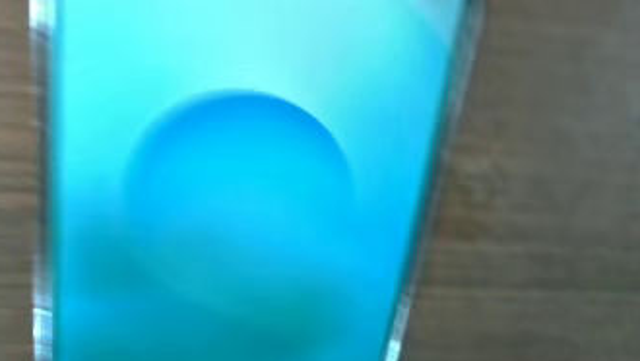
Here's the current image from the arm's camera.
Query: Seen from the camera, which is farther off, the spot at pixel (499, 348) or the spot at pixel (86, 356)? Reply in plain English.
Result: The spot at pixel (499, 348) sits farther back.
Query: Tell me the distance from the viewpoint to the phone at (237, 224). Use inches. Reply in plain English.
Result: It's about 4.5 inches away.
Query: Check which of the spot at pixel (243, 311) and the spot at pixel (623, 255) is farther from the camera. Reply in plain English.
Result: The farther one is the spot at pixel (623, 255).
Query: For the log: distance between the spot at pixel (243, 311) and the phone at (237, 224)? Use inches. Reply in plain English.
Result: 0.7 inches or so.
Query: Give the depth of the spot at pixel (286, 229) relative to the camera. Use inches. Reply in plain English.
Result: Somewhere near 4.6 inches.
